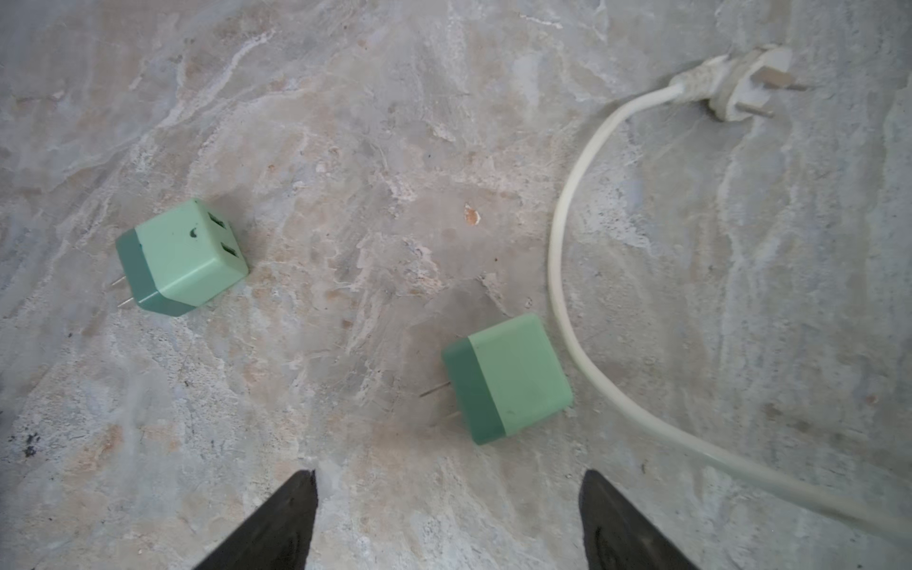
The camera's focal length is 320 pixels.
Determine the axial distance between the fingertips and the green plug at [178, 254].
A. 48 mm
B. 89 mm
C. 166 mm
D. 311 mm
B
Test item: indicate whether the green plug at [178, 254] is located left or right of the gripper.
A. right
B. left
B
